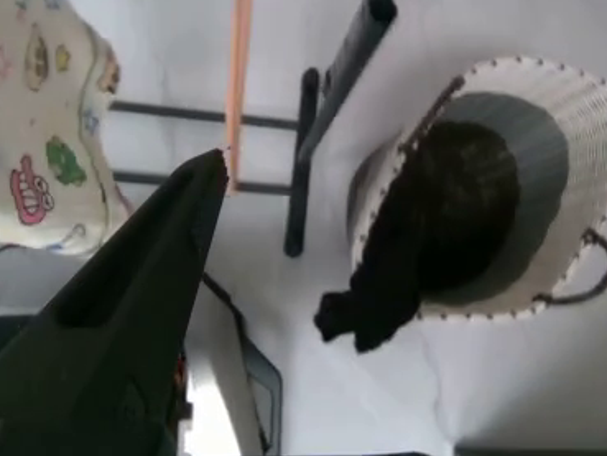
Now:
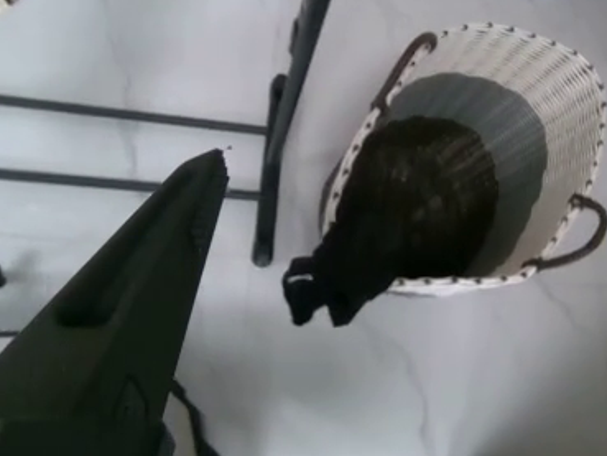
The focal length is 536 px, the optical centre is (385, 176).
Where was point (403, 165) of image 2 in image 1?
[428, 159]
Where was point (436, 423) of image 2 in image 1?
[448, 400]
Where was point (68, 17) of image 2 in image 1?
[105, 11]
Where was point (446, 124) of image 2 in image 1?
[473, 127]
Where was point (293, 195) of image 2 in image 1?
[323, 189]
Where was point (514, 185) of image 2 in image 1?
[535, 193]
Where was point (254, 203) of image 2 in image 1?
[285, 198]
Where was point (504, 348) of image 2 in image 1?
[515, 333]
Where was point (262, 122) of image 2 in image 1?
[293, 116]
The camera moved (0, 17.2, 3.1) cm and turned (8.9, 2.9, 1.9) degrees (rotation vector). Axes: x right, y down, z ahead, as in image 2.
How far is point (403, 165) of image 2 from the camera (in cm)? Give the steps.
In image 1: (428, 159)
Lens distortion: small
With the camera's turn undone = (428, 159) rotated by (-8.9, -2.9, -1.9) degrees = (402, 242)
Parallax in y = 242 − 165 = 77 px
Pixels from centre = 242 − 176 = 66 px
Depth = (focal length × move down − pixels from centre × move ahead) ÷ parallax = (536 × 17.2 − 66 × 3.1) ÷ 77 = (9219.2 − 204.6) ÷ 77 = 9014.6 ÷ 77 = 117.1 cm
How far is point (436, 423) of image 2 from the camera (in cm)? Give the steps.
In image 1: (448, 400)
Lens distortion: small
With the camera's turn undone = (448, 400) rotated by (-8.9, -2.9, -1.9) degrees = (434, 502)
Parallax in y = 502 − 423 = 79 px
Pixels from centre = 502 − 176 = 326 px
Depth = (focal length × move down − pixels from centre × move ahead) ÷ parallax = (536 × 17.2 − 326 × 3.1) ÷ 79 = (9219.2 − 1010.6) ÷ 79 = 8208.6 ÷ 79 = 103.9 cm
